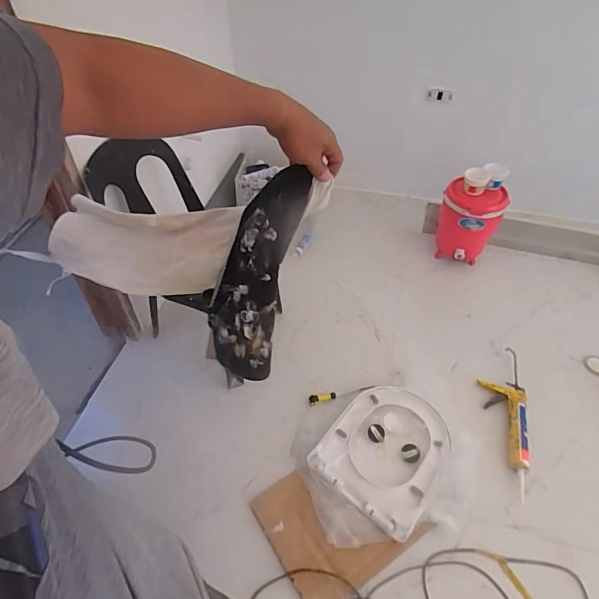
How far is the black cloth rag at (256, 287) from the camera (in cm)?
68.4
